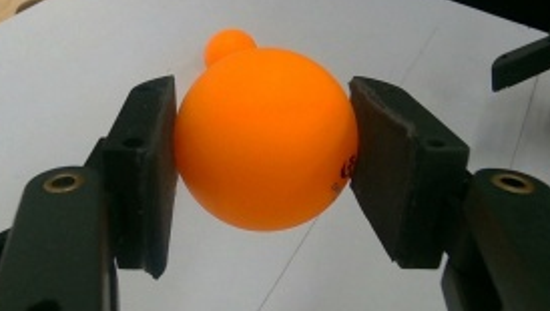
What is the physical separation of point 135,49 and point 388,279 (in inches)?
9.85

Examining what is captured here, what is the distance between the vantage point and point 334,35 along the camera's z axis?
1.287 ft

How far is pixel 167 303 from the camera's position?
216 millimetres

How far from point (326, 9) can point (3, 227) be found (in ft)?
1.08

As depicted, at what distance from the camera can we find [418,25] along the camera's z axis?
16.61 inches

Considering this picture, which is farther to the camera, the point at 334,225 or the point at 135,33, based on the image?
the point at 135,33

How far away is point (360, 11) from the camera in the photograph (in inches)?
16.72

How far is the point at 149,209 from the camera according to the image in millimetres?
82

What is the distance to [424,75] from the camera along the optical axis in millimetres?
373

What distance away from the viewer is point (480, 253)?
0.08 m

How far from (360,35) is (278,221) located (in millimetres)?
327

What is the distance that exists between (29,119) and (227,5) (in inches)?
8.18

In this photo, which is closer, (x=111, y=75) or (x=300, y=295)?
(x=300, y=295)

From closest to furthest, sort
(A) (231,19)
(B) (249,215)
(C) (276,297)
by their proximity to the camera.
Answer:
(B) (249,215), (C) (276,297), (A) (231,19)

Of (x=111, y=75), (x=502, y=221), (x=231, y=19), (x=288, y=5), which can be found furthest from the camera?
(x=288, y=5)

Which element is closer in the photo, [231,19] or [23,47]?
[23,47]

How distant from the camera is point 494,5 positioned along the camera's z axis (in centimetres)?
80.0

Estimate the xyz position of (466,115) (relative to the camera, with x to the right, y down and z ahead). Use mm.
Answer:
(146, -31, 348)

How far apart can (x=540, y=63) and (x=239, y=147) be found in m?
0.28

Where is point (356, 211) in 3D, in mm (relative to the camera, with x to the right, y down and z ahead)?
(49, 34, 272)

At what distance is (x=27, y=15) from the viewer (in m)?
0.35

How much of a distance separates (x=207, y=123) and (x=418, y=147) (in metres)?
0.04

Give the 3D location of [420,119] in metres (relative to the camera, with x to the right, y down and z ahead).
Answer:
(0.030, -0.007, 0.093)
